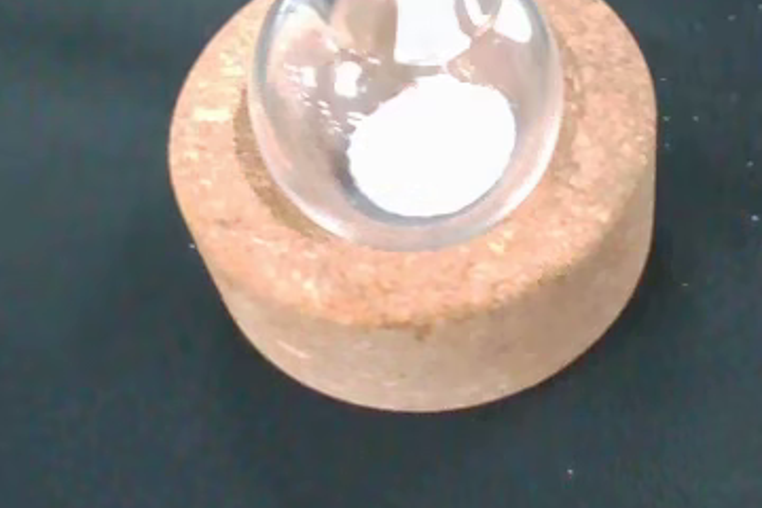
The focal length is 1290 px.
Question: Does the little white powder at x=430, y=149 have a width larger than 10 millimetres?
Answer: Yes

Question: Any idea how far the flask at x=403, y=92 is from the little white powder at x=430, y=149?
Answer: About 10 millimetres

